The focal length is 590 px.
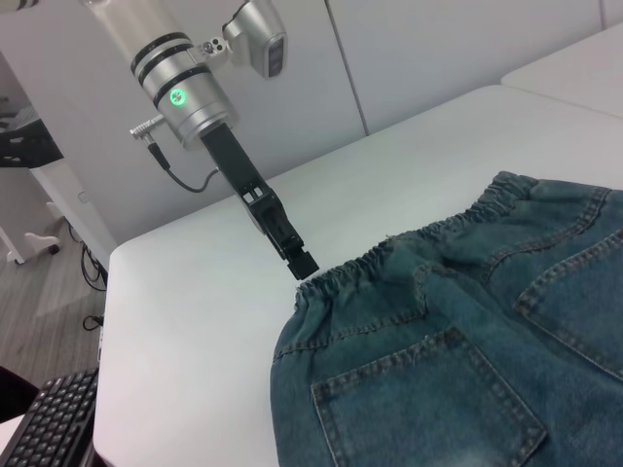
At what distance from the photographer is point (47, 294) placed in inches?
99.66

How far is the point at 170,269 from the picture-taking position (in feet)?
2.321

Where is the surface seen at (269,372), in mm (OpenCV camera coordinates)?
(-38, 108, 468)

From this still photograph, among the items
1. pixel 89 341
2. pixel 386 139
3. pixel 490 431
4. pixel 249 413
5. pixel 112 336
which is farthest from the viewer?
pixel 89 341

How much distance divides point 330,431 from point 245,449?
6.7 centimetres

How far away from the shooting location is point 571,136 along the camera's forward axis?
0.641 m

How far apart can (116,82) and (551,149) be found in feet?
1.741

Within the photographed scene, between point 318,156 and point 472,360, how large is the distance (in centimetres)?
53.3

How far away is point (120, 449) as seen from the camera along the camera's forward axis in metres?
0.449

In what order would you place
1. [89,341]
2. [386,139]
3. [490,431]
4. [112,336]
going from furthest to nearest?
[89,341]
[386,139]
[112,336]
[490,431]

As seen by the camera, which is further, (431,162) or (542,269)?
(431,162)

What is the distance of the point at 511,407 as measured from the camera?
0.344 m

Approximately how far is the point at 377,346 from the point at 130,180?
1.722 feet

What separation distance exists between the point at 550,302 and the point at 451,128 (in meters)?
0.411

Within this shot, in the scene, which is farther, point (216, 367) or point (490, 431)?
point (216, 367)

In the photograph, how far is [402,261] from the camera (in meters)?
0.495

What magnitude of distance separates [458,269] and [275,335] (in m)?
0.165

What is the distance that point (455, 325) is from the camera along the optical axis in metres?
0.416

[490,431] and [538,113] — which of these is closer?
[490,431]

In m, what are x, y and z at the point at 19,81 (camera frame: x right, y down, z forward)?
(-0.364, -0.189, 0.729)

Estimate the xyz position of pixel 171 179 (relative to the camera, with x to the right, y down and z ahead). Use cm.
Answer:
(-20.6, -7.9, 83.5)

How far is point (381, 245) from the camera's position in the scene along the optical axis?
0.535 metres

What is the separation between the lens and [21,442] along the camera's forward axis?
0.518 m
